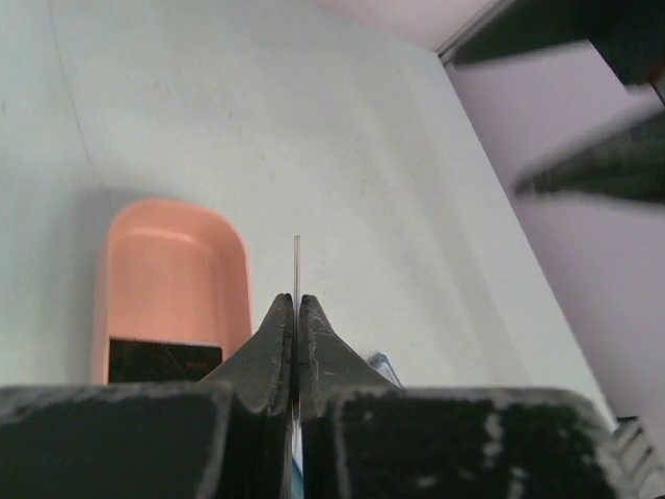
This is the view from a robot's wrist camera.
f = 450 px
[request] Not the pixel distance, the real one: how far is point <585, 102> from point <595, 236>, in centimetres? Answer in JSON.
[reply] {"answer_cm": 21.6}
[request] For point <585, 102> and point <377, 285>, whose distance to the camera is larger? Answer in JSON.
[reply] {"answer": "point <585, 102>"}
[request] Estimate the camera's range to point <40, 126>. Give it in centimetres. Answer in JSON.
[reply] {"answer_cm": 31.7}
